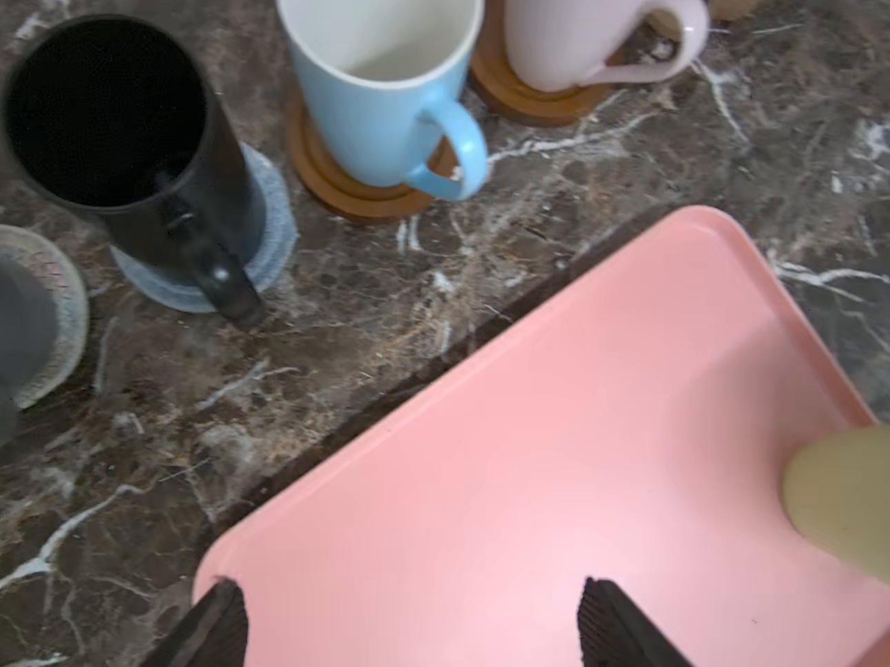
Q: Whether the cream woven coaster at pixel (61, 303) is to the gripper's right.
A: Nope.
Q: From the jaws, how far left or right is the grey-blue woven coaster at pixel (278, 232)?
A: Left by 3.1 inches.
